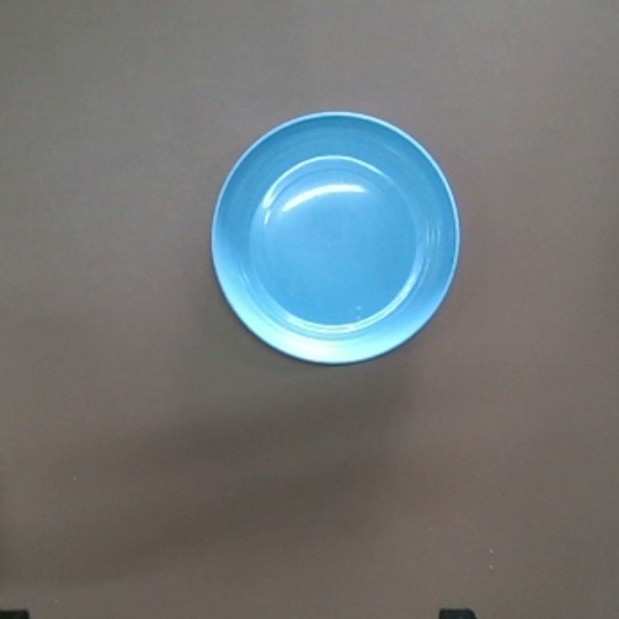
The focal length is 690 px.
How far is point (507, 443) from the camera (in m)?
0.610
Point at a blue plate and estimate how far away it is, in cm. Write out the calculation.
Position in the image: (337, 233)
Edges: (335, 114), (335, 363)
Apparent span = 363 - 114 = 249 px
Actual span ≈ 19.9 cm
Depth = focal length * actual span / apparent span = 690 * 19.9 / 249 = 55.1 cm
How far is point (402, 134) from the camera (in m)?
0.541
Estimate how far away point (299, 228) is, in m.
0.569
